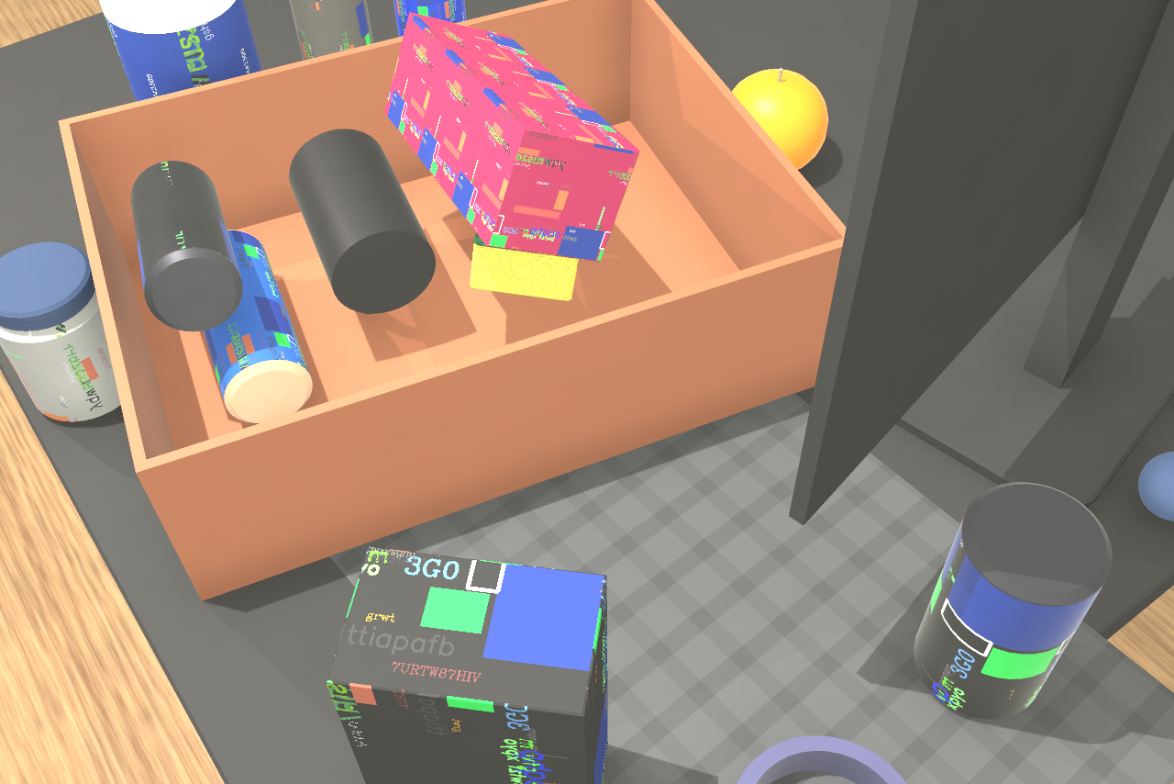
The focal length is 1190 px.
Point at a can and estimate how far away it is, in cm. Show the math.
Pixel: (184, 248)
Opposite edges: (139, 258), (227, 233)
Size in pixels = √((227 − 139)² + (258 − 233)²) = 91 px
Actual size ≈ 5.1 cm
Depth = focal length × actual size / size in pixels = 1190 × 5.1 / 91 = 66.7 cm
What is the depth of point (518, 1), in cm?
104.9
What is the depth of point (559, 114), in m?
0.647
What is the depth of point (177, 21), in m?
0.746
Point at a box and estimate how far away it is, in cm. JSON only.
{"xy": [473, 672], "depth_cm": 45.3}
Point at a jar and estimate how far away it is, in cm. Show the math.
Pixel: (56, 331)
Opposite edges: (31, 244), (70, 420)
Size in pixels = √((70 − 31)² + (420 − 244)²) = 180 px
Actual size ≈ 10.9 cm
Depth = focal length × actual size / size in pixels = 1190 × 10.9 / 180 = 72.1 cm
